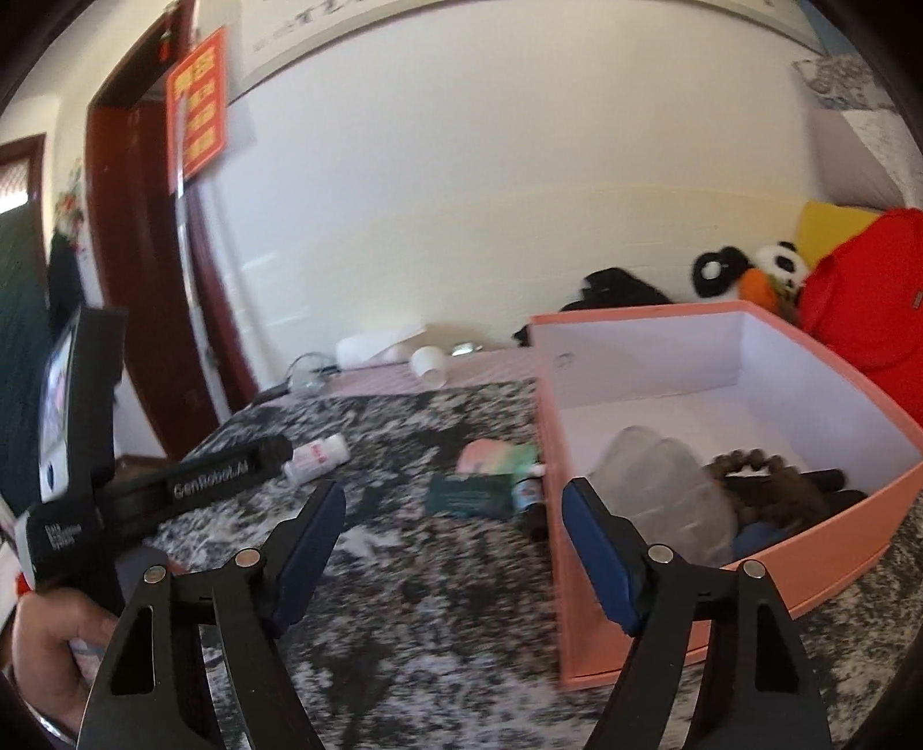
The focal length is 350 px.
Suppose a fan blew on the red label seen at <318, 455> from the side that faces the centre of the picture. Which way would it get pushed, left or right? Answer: Left.
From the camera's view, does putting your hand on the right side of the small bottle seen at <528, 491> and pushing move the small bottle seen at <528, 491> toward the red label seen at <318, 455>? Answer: Yes.
